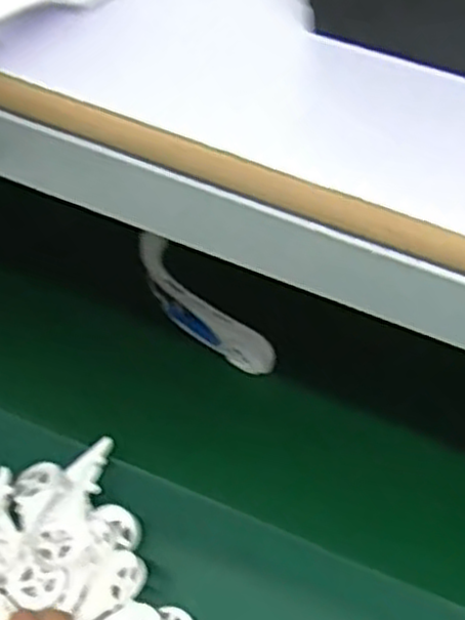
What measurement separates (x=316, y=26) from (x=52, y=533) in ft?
1.635

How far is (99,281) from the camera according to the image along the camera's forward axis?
805 mm

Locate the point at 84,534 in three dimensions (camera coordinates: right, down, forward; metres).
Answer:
(-0.124, 0.194, 0.641)

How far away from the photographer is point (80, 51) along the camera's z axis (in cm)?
32.0

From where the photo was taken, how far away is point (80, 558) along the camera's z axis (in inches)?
24.87

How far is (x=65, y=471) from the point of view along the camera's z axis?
2.245ft

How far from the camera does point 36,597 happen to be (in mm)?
612

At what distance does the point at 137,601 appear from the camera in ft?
1.967

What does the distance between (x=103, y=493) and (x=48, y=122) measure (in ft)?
1.408

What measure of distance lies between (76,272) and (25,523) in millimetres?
268

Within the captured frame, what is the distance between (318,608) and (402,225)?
0.440 meters

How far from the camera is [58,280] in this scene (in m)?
0.811

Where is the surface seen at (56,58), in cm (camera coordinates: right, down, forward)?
(-6.4, -9.3, 31.7)

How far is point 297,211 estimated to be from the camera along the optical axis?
26.4 centimetres

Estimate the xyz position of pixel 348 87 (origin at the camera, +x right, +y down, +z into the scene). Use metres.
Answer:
(0.047, -0.084, 0.296)

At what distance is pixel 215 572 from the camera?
2.046 ft
